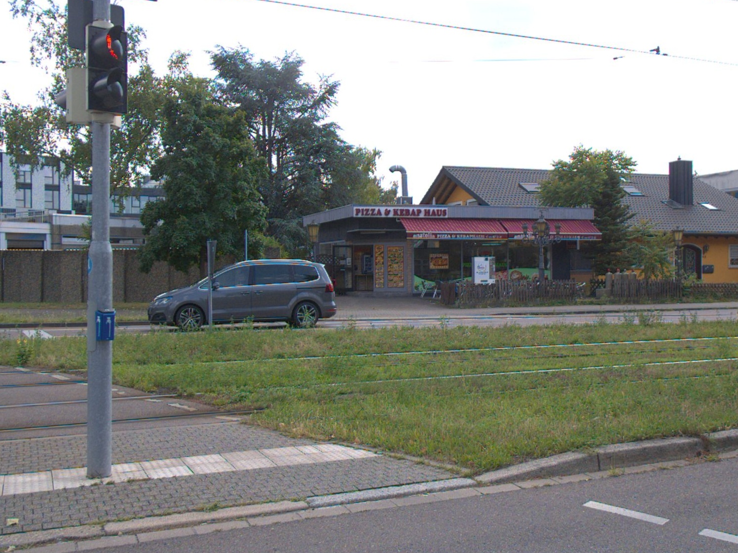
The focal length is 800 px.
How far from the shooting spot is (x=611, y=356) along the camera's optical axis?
42.6ft

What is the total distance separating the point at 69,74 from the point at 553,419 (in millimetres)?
4698

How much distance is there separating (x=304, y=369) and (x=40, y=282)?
29.7m

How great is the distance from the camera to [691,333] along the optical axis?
16805 mm

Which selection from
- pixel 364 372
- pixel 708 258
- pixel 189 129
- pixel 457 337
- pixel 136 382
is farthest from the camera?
pixel 708 258

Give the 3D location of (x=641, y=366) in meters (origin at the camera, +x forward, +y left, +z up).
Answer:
(11.68, -4.02, -1.26)

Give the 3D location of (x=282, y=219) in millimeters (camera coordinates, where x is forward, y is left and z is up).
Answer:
(58216, 6262, 3920)

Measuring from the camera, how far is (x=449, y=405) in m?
8.06

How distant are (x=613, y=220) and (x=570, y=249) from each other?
2.44 metres

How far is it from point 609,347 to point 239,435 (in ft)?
30.6

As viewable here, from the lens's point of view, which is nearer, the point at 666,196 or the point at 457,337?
the point at 457,337

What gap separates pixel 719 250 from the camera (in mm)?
45377

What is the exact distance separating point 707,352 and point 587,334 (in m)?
3.31

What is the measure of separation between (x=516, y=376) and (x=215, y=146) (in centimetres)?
2207

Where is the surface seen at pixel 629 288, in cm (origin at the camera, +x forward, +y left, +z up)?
(3419, -1125, -47)

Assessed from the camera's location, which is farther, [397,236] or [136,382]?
[397,236]

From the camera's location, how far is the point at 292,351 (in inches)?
544

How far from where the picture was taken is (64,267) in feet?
122

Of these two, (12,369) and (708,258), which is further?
(708,258)

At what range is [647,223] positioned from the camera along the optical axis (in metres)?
43.3

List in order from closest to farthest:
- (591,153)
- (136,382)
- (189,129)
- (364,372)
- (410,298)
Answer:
(136,382)
(364,372)
(189,129)
(410,298)
(591,153)

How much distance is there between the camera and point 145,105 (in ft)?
105

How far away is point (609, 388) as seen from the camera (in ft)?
29.3
